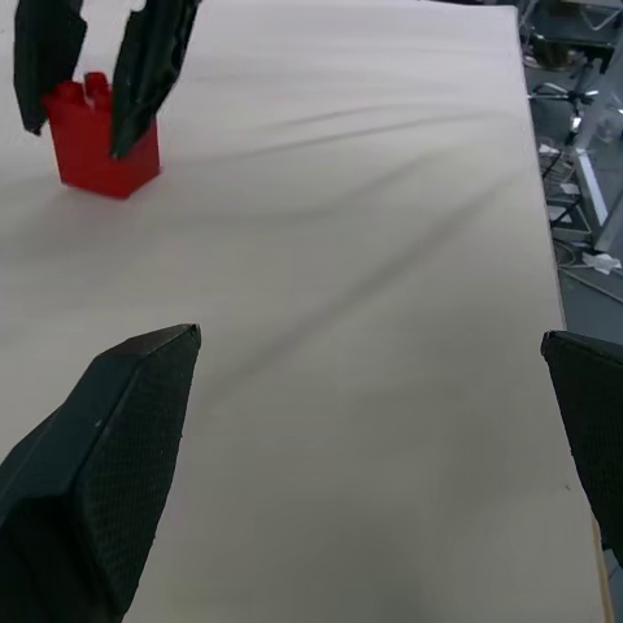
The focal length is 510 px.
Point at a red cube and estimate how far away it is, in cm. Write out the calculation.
Position in the image: (97, 130)
Edge pixels: (92, 73), (118, 199)
Size in the image = √((118 − 92)² + (199 − 73)²) = 129 px
Actual size ≈ 5.1 cm
Depth = focal length × actual size ÷ size in the image = 510 × 5.1 ÷ 129 = 20.2 cm
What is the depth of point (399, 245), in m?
0.21
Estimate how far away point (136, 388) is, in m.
0.07
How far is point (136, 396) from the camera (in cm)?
7.1
